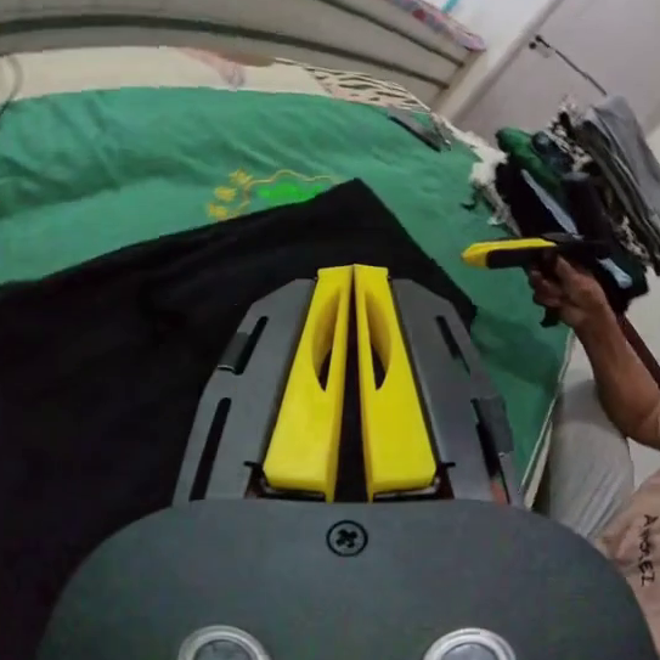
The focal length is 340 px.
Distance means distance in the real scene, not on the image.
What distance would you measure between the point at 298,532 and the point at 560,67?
2.743m

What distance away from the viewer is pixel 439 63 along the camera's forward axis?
1.743 metres

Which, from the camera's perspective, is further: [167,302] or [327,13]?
[327,13]

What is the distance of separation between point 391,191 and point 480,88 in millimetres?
2209

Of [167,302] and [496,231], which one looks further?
[496,231]

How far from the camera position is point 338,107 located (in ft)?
2.125

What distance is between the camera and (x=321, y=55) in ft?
4.120

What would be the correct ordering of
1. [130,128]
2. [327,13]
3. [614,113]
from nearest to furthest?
[130,128], [614,113], [327,13]

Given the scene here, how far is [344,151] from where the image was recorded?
1.903 ft

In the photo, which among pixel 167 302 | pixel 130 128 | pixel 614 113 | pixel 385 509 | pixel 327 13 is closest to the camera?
pixel 385 509

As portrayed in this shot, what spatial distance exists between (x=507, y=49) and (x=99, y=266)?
8.977ft

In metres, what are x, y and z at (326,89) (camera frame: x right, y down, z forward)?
(-0.019, -0.589, 0.714)

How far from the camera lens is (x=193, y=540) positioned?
0.169ft

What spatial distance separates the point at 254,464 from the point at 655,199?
38.14 inches

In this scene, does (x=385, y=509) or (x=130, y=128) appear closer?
(x=385, y=509)

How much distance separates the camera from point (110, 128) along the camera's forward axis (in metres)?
0.343

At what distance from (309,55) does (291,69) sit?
30.20 inches

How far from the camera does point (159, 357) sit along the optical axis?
25.6 centimetres

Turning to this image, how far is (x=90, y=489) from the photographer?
199 mm

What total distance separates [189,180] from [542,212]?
2.376ft

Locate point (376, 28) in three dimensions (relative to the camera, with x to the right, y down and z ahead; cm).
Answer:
(20.0, -144.8, 123.9)

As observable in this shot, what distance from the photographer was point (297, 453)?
0.233 ft

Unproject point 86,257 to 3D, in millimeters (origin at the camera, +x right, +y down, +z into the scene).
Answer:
(-237, -61, 282)
